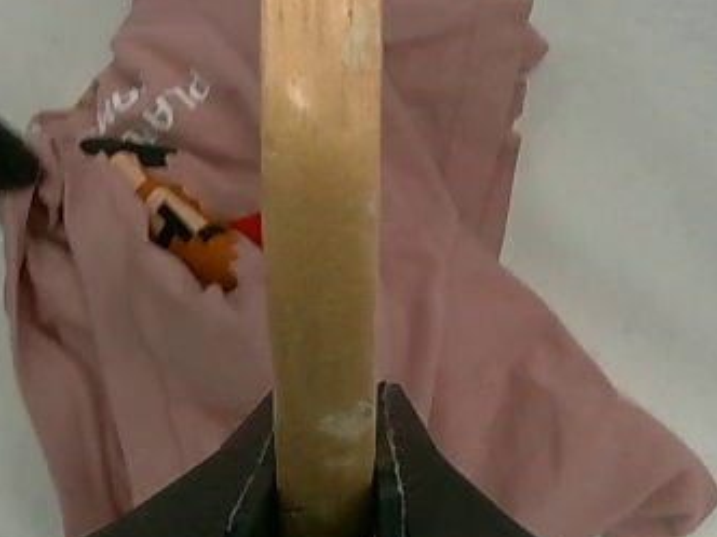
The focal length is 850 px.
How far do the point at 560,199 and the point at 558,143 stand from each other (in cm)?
3.1

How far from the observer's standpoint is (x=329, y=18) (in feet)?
0.259

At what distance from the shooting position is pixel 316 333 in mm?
88

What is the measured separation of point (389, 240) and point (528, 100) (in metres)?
0.118

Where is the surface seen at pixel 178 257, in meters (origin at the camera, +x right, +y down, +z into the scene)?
(-0.077, -0.004, 0.366)

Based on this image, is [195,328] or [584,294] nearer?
[195,328]

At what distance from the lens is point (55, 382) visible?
37.5 cm

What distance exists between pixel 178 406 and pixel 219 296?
52mm

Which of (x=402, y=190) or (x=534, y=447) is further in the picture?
(x=402, y=190)

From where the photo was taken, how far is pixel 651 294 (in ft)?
1.377

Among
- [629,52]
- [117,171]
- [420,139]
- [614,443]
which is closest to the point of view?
[614,443]

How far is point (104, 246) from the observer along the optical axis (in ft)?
1.240

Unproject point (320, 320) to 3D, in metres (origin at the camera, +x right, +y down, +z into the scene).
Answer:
(-0.004, 0.005, 0.087)

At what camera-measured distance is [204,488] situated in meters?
0.095

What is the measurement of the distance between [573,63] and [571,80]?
0.010m

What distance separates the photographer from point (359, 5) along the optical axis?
7.9cm

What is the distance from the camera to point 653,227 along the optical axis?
429 mm

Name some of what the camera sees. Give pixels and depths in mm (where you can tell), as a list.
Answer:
- t-shirt (441, 337): 393 mm
- hanger (325, 102)
